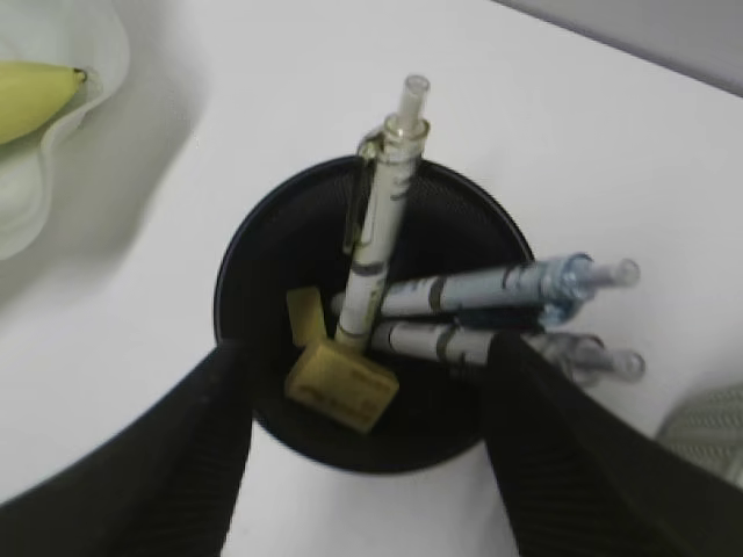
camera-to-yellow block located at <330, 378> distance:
18.5 cm.
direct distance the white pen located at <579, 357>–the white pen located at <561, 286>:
1.6 cm.
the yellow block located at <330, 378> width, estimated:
2.3 cm.
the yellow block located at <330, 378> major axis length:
3.2 cm.
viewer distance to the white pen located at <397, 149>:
13.4 cm.
